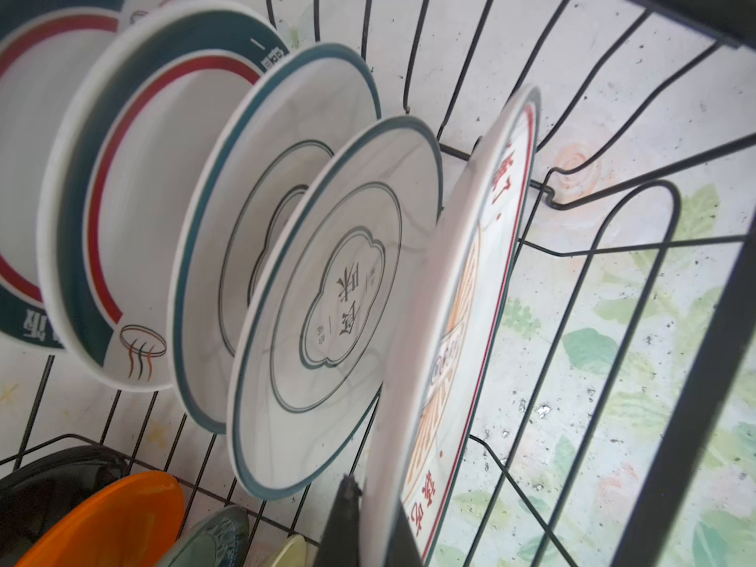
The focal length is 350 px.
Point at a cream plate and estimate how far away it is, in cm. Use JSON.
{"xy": [313, 102], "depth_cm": 14.2}
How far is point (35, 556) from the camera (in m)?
0.172
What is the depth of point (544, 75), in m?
0.261
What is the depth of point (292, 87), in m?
0.128
